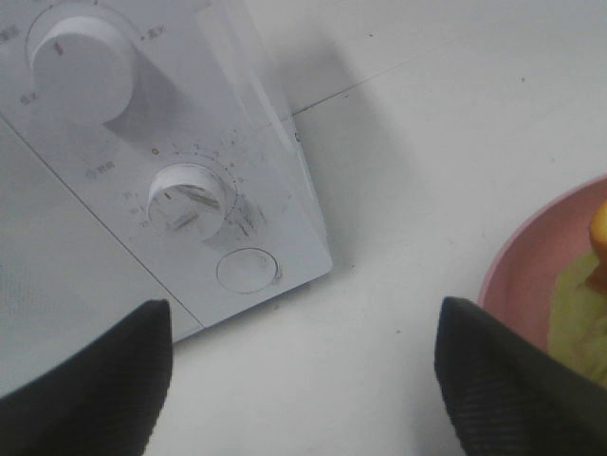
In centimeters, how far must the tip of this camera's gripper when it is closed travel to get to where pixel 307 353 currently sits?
16.5

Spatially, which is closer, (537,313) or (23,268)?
(537,313)

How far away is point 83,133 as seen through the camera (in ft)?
0.699

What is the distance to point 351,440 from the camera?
231mm

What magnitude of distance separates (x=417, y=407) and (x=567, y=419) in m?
0.173

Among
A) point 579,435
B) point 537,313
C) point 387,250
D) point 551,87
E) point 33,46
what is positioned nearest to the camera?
point 579,435

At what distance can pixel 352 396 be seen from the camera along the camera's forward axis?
247mm

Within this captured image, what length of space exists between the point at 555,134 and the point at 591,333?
0.558 ft

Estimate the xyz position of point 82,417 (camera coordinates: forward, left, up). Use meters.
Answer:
(0.074, 0.034, -0.032)

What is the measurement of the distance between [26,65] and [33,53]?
20mm

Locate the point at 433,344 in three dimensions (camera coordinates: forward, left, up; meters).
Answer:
(0.248, -0.068, -0.070)

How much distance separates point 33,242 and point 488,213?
259 mm

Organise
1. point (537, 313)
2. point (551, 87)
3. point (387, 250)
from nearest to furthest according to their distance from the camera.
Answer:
point (537, 313) → point (387, 250) → point (551, 87)

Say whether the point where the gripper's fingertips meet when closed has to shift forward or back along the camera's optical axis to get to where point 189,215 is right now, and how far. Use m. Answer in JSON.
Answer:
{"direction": "forward", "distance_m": 0.106}

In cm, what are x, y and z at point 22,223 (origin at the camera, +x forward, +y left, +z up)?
(23.7, 13.9, -0.7)

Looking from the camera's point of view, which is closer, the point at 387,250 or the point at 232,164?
the point at 232,164

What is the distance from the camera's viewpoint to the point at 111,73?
184 millimetres

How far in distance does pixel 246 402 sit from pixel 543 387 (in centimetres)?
22.1

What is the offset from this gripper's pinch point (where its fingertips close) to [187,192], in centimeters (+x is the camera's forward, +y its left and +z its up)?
(10.0, 5.4, 4.0)

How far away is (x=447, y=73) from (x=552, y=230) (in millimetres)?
239

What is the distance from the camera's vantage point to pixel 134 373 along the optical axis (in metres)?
0.095

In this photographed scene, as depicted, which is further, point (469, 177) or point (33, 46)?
point (469, 177)

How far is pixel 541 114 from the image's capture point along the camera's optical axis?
13.52 inches

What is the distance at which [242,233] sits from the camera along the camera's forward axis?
10.25 inches

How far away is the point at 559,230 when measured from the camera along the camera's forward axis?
0.237 meters

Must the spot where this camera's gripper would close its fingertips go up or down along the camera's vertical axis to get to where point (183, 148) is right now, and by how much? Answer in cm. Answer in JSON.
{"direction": "up", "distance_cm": 6.0}

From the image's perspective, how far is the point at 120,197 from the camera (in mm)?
235
